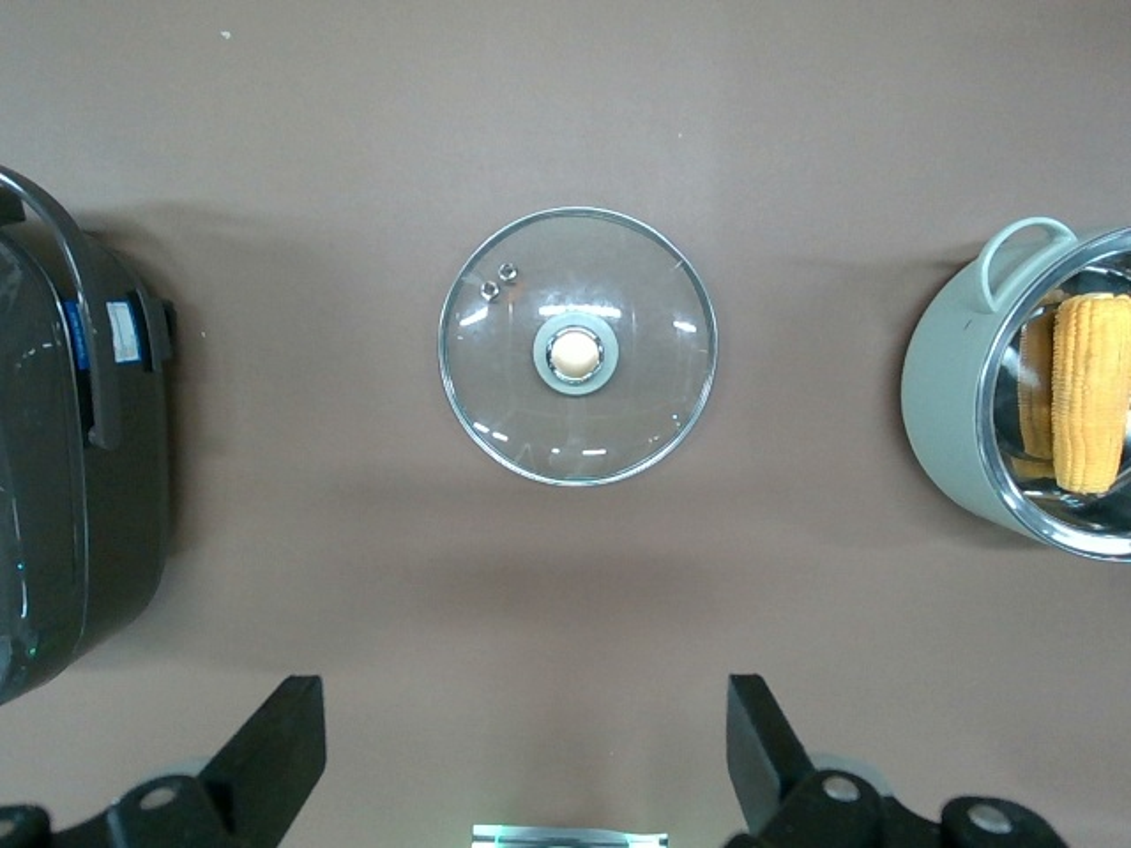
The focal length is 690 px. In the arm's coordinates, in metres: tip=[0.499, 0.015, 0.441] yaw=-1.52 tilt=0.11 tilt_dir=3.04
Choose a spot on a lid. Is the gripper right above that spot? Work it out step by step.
Lid: at (578, 348)
Going straight down, the gripper lands at: (567, 400)
Error right in the picture ≈ 0.011 m
Error up in the picture ≈ 0.050 m
Picture right, in the arm's axes = (cos(yaw), sin(yaw)) = (cos(-1.52), sin(-1.52)) = (0.051, -0.999)
Picture up, in the arm's axes = (-sin(yaw), cos(yaw)) = (0.999, 0.051)
Move = error right · picture right + error up · picture up = 0.011 · (0.051, -0.999) + 0.050 · (0.999, 0.051) = (0.051, -0.008) m
Goal = tip + move = (0.499, 0.015) + (0.051, -0.008) = (0.550, 0.007) m
Distance to move = √(0.051² + (-0.008)²) = 0.052 m
Lined up (within 0.02 m)? 0.052 ≥ 0.02, so no
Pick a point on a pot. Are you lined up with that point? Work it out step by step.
Pot: at (964, 371)
Going straight down, the gripper lands at: (567, 400)
Error right in the picture ≈ 0.288 m
Error up in the picture ≈ 0.032 m
Picture right, in the arm's axes = (cos(yaw), sin(yaw)) = (cos(-1.52), sin(-1.52)) = (0.051, -0.999)
Picture up, in the arm's axes = (-sin(yaw), cos(yaw)) = (0.999, 0.051)
Move = error right · picture right + error up · picture up = 0.288 · (0.051, -0.999) + 0.032 · (0.999, 0.051) = (0.047, -0.286) m
Goal = tip + move = (0.499, 0.015) + (0.047, -0.286) = (0.546, -0.271) m
Distance to move = √(0.047² + (-0.286)²) = 0.290 m
Lined up (within 0.02 m)? 0.290 ≥ 0.02, so no
